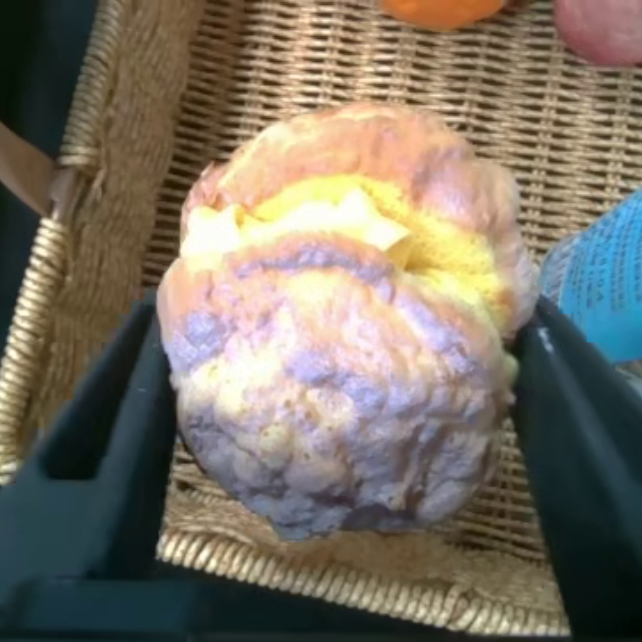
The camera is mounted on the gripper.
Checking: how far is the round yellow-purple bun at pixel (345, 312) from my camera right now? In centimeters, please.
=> The camera is 8.2cm from the round yellow-purple bun at pixel (345, 312).
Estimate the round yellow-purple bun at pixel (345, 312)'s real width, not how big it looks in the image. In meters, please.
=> Looks like 0.062m.
